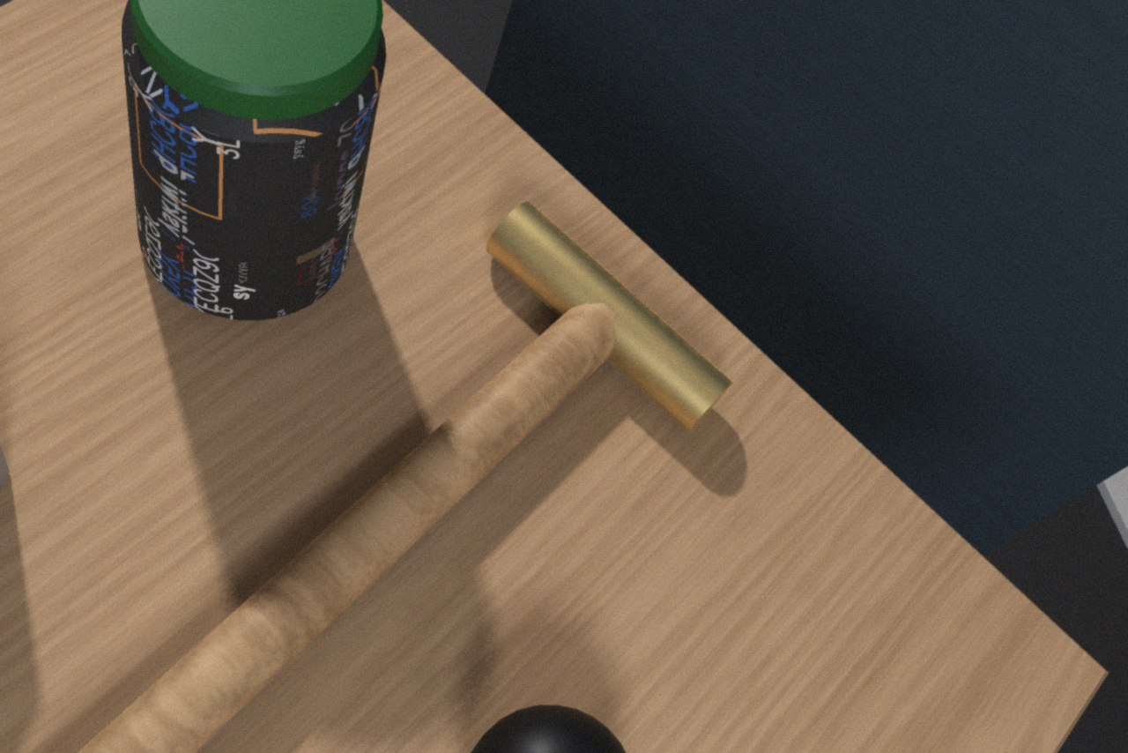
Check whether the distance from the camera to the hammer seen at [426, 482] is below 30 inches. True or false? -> true
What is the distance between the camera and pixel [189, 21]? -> 14.3 inches
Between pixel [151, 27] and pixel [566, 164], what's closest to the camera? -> pixel [151, 27]
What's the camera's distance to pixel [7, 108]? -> 19.3 inches
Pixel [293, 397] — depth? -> 18.3 inches
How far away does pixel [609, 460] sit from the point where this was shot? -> 19.1 inches
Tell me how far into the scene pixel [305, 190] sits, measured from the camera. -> 15.9 inches
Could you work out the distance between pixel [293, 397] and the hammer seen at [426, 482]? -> 2.7 inches
